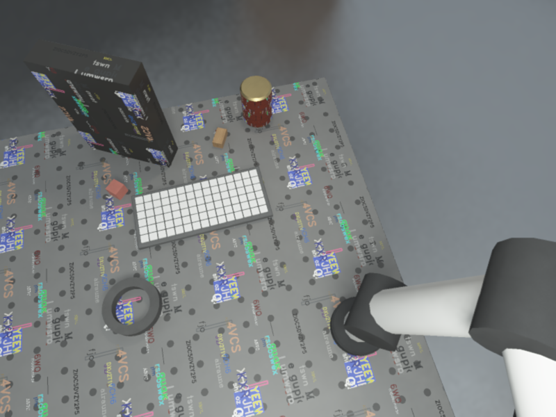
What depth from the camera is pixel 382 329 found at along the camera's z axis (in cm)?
56.8

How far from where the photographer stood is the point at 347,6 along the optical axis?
2.215 m

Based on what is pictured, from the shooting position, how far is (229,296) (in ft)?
2.679

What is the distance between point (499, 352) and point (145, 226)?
0.706 meters

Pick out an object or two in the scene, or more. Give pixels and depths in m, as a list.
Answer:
- keyboard (199,207): 0.880 m
- can (256,101): 0.891 m
- box (105,100): 0.745 m
- block (117,189): 0.884 m

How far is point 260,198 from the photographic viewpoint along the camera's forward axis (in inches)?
35.03

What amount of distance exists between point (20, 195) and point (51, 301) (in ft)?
0.903

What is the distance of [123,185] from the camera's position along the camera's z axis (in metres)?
0.888

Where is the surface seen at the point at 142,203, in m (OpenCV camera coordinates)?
(-0.306, -0.012, 0.887)

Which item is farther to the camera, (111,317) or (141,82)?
(111,317)

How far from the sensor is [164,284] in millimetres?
826

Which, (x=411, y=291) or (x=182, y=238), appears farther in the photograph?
(x=182, y=238)

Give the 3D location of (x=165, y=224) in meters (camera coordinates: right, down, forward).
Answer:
(-0.248, 0.036, 0.866)

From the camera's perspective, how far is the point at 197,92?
1.964 metres

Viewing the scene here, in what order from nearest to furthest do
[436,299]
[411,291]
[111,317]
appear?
[436,299], [411,291], [111,317]

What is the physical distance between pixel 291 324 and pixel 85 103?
60.1cm

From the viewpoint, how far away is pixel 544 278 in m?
0.331

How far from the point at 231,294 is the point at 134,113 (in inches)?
16.13
